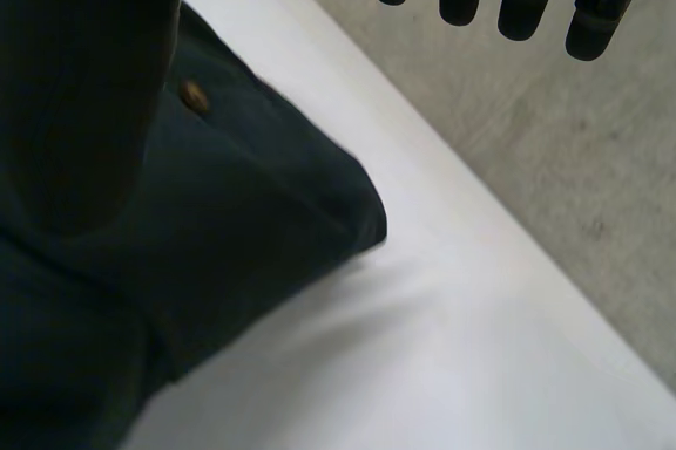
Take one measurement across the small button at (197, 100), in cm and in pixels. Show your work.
Actual size ≈ 1.6 cm
Edges: (181, 84), (207, 110)
Size in pixels = √((207 − 181)² + (110 − 84)²) = 37 px
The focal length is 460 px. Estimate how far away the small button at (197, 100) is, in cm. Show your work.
Distance from the camera = focal length × actual size ÷ size in pixels = 460 × 1.6 ÷ 37 = 19.9 cm
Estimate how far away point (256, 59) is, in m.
0.460
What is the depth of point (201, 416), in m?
0.181
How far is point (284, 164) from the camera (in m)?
0.221
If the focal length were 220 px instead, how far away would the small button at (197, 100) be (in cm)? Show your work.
Distance from the camera = focal length × actual size ÷ size in pixels = 220 × 1.6 ÷ 37 = 9.5 cm
